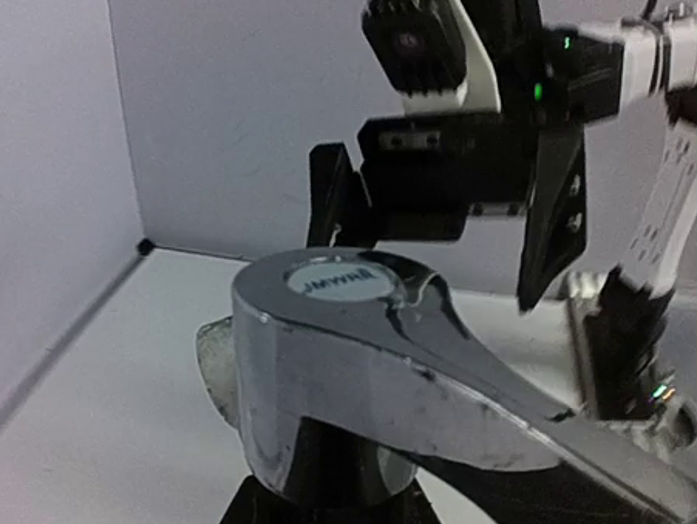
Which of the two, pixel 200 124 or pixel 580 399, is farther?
pixel 200 124

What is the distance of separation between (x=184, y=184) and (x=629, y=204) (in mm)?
723

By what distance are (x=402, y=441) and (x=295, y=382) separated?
15 mm

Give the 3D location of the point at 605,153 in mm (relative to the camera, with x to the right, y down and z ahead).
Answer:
(365, -148, 675)

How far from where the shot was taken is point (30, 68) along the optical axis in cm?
58.3

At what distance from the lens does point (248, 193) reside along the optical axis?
846 mm

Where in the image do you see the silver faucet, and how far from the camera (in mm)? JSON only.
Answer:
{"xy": [363, 359], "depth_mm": 60}

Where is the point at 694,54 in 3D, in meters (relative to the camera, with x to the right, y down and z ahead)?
(0.308, -0.176, 0.370)

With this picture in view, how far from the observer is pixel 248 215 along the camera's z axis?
868 millimetres

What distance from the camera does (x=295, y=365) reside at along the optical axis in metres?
0.063

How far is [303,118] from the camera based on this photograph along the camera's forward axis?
755 mm

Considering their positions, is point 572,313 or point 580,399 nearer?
point 580,399

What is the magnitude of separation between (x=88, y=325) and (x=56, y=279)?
86 mm

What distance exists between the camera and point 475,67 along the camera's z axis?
0.763ft

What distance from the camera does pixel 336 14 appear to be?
65.7 centimetres

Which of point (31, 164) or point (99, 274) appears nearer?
point (31, 164)

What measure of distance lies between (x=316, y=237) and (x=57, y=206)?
0.609 m

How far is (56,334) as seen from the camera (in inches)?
28.30
